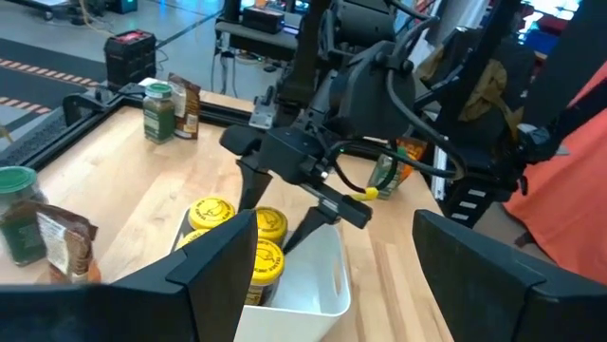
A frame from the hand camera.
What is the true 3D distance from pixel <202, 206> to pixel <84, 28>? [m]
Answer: Approximately 4.028 m
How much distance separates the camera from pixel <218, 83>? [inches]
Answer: Approximately 48.1 in
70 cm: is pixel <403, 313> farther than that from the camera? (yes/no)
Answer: No
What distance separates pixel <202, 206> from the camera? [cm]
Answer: Approximately 33.5 cm
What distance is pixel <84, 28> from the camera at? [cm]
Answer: Approximately 326.1 cm
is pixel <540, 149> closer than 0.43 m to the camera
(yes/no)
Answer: No
